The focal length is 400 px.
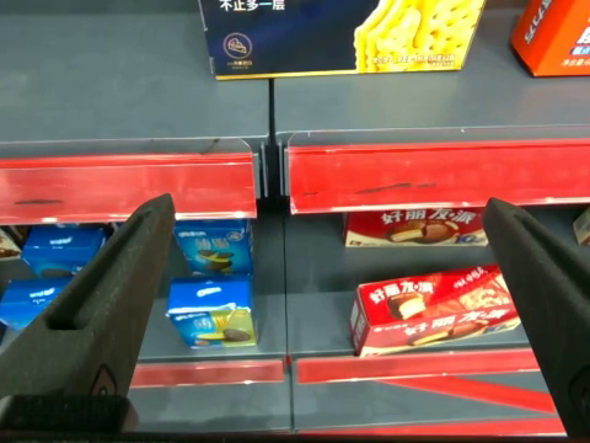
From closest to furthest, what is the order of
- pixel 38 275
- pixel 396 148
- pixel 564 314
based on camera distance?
pixel 564 314, pixel 396 148, pixel 38 275

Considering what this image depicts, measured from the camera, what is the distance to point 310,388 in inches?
22.03

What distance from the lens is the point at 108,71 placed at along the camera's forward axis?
25.8cm

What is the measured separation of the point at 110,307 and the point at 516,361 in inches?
24.37

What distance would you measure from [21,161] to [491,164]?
10.20 inches

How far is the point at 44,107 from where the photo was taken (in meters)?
0.24

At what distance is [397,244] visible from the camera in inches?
24.94

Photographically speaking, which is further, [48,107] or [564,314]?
[48,107]

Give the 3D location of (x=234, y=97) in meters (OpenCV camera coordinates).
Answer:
(-0.037, -0.075, 0.242)

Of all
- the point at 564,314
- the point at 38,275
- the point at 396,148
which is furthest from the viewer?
the point at 38,275

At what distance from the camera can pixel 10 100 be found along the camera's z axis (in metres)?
0.24

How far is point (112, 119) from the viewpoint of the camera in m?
0.23

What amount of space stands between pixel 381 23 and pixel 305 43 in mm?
45

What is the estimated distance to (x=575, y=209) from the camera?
0.66 m

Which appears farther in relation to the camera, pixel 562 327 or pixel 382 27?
pixel 382 27

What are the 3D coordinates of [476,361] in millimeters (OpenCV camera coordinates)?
(256, 197, 558)

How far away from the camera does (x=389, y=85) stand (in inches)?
9.68

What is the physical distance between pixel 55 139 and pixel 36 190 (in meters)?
0.03

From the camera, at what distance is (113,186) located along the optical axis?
0.742 ft

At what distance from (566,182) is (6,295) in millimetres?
559

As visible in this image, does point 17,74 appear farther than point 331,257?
No

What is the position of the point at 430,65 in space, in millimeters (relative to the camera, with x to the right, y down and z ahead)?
(85, -98, 249)

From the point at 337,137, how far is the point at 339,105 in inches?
1.00
